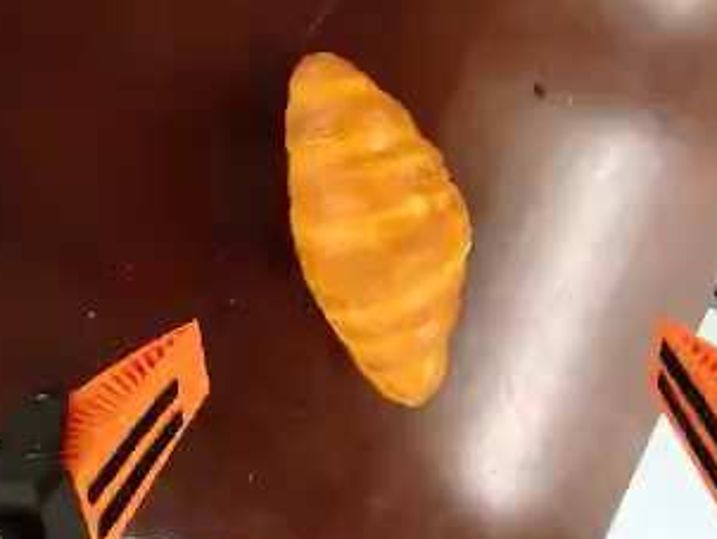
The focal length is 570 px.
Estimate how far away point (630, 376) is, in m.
0.306
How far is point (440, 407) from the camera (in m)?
0.267
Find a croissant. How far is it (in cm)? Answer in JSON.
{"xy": [378, 207], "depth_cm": 19.8}
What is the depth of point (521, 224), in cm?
26.9
